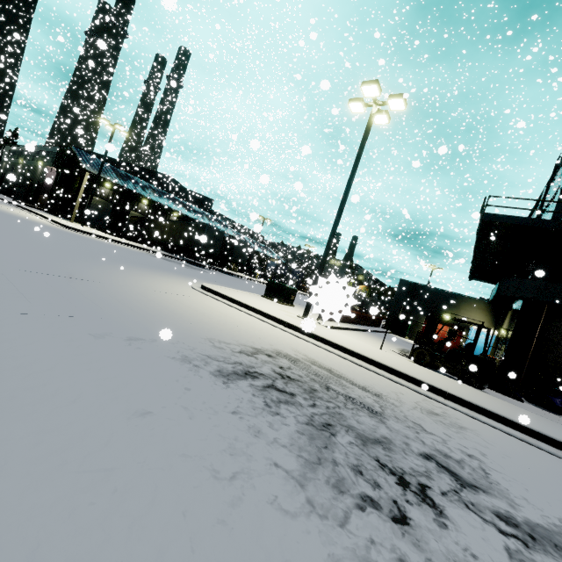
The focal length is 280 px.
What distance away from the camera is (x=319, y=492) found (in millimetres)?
2355

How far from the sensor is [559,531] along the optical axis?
299 centimetres

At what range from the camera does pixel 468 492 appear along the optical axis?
10.3 ft

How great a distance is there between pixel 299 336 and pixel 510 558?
6758 mm

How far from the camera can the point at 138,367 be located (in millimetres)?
3492

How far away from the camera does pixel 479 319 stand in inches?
894

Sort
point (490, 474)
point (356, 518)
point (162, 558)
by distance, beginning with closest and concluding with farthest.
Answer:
point (162, 558), point (356, 518), point (490, 474)

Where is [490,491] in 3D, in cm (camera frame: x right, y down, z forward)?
(248, 250, 333)

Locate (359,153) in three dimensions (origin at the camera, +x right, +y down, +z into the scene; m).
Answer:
(3.41, -5.54, 12.19)

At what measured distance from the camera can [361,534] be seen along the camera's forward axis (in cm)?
209

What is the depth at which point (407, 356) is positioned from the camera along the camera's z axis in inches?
484

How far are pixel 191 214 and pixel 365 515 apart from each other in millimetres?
41290

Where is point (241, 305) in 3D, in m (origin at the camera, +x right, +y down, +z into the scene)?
(-1.56, 0.94, 10.96)

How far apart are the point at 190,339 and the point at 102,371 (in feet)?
6.91

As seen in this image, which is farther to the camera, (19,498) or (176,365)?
(176,365)

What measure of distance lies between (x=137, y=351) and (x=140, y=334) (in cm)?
78

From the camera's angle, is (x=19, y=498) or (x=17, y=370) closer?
(x=19, y=498)

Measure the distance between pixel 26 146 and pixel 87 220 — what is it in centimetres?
3494

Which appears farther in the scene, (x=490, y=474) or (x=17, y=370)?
(x=490, y=474)

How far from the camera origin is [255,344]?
252 inches

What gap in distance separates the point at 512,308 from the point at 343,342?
17.4m

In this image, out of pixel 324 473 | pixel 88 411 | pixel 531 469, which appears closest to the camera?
pixel 88 411

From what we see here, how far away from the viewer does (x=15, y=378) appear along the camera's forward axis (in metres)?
2.53
